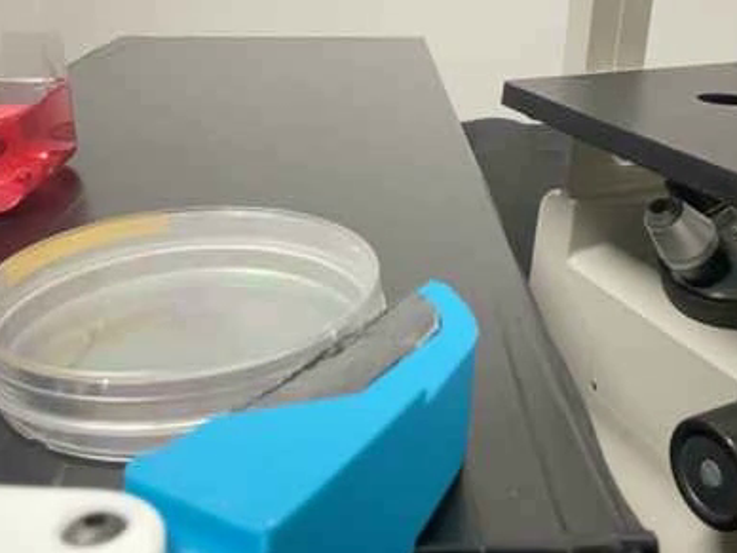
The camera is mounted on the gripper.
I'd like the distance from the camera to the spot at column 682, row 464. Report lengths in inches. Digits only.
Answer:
12.7
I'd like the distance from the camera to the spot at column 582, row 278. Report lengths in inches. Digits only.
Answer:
16.6
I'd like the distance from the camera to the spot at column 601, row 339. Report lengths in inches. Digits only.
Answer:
16.2
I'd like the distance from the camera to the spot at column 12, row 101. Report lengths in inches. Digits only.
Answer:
10.7
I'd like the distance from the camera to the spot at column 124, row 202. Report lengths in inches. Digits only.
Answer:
11.2
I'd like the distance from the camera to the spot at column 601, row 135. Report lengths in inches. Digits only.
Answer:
13.1
